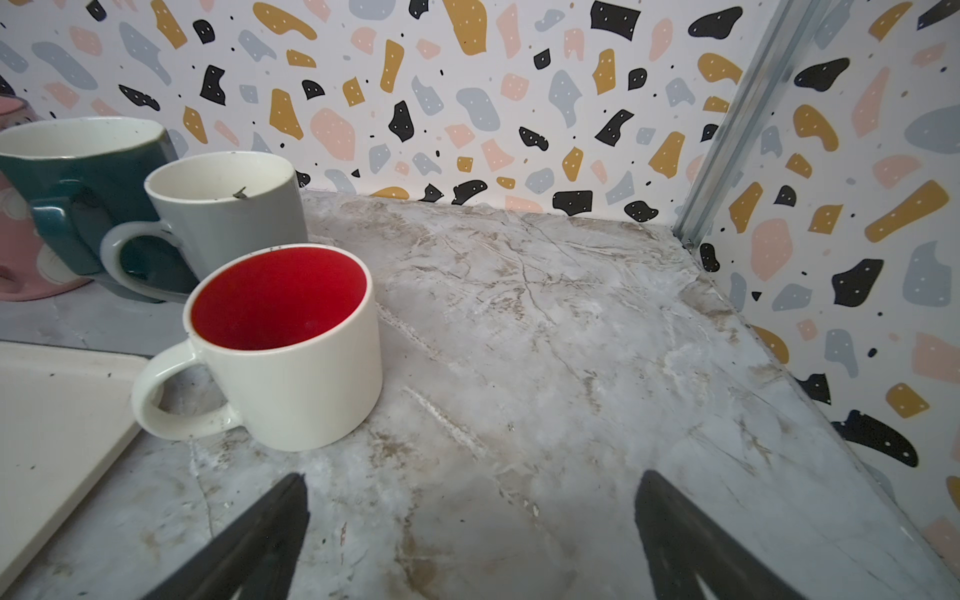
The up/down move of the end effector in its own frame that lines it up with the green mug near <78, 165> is 6 cm up.
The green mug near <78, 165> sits 28 cm from the gripper's fingertips.
